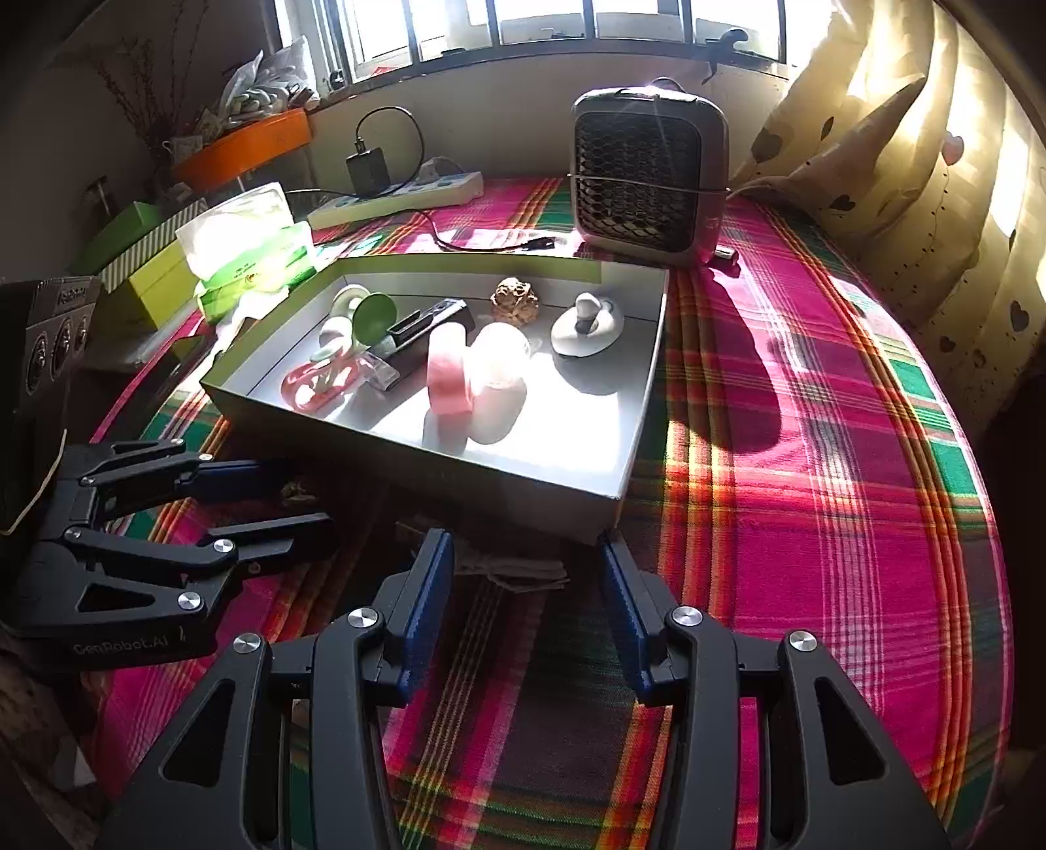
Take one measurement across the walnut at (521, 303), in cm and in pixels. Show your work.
True span ≈ 2.6 cm
Endpoints: (492, 294), (538, 309)
Span in the image = √((538 − 492)² + (309 − 294)²) = 48 px
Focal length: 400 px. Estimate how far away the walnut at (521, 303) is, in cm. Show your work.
Depth = focal length × true span ÷ span in the image = 400 × 2.6 ÷ 48 = 21.7 cm
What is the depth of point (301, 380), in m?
0.189
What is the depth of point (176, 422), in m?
0.228
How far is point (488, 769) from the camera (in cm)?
9.3
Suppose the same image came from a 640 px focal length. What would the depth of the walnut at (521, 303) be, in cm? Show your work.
Depth = focal length × true span ÷ span in the image = 640 × 2.6 ÷ 48 = 34.7 cm
